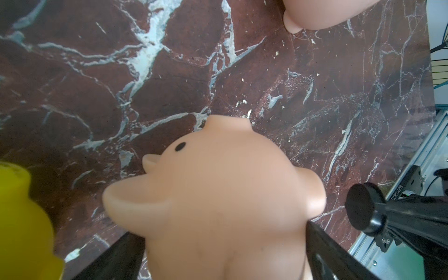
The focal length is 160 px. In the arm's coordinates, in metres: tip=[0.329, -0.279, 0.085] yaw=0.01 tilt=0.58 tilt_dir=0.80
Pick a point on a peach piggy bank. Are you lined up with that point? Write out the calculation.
Peach piggy bank: at (221, 203)
Spot straight below the gripper: (223, 228)
Gap right in the image ≈ -0.011 m
Gap up in the image ≈ 0.027 m
Image right, in the arm's axes = (cos(yaw), sin(yaw)) = (cos(0.01), sin(0.01)) = (1.000, 0.010)
Image up, in the arm's axes = (-sin(yaw), cos(yaw)) = (-0.010, 1.000)
Move = gap right × image right + gap up × image up = -0.011 × (1.000, 0.010) + 0.027 × (-0.010, 1.000) = (-0.011, 0.027) m
New position = tip + move = (0.329, -0.279) + (-0.011, 0.027) = (0.318, -0.252) m
Length of the move = √((-0.011)² + 0.027²) = 0.029 m
Lined up (within 0.02 m)? 0.029 ≥ 0.02, so no
